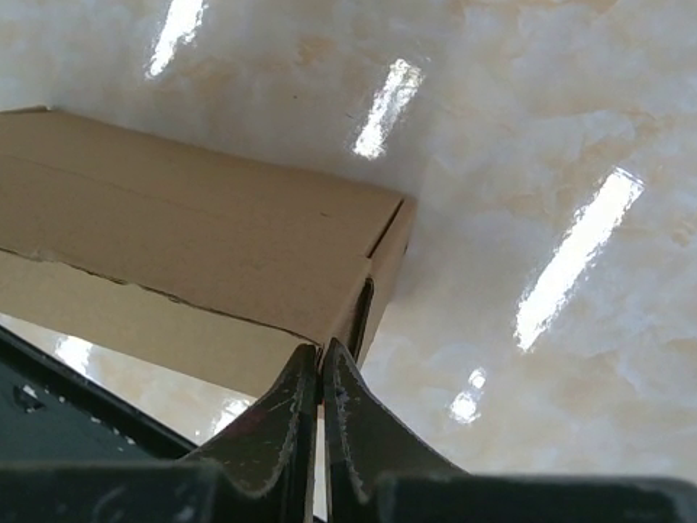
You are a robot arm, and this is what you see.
depth order the point at (181, 54) vs the point at (13, 332) - farther: The point at (13, 332)
the point at (231, 44) depth value: 9.6 inches
the point at (231, 338) distance from lens: 5.8 inches
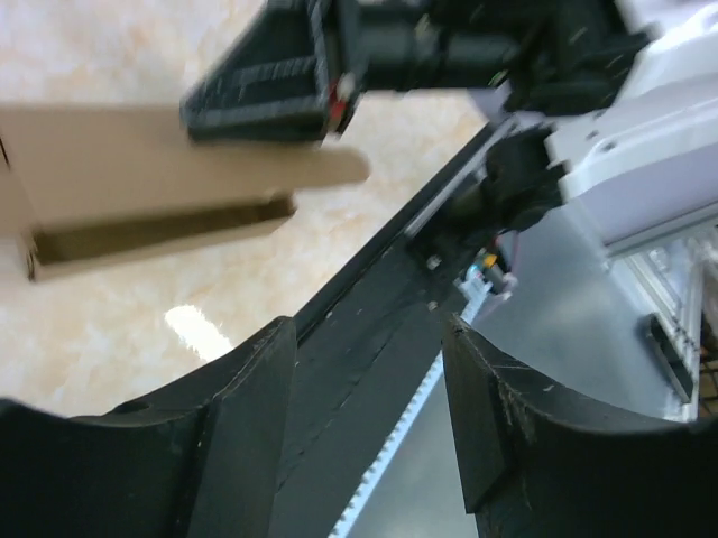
depth order the point at (657, 352) vs the point at (163, 144) - farther: The point at (657, 352)
the point at (424, 447) depth value: 15.8 inches
the point at (375, 314) distance from lens: 16.8 inches
